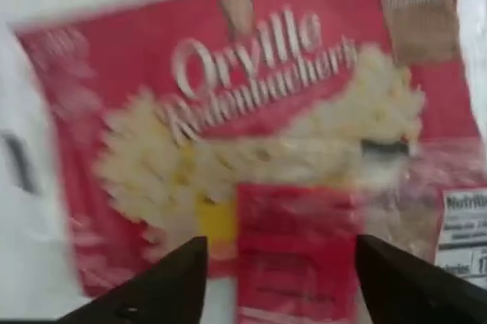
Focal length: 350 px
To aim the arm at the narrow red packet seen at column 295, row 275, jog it 0.5 cm right and 0.9 cm down.
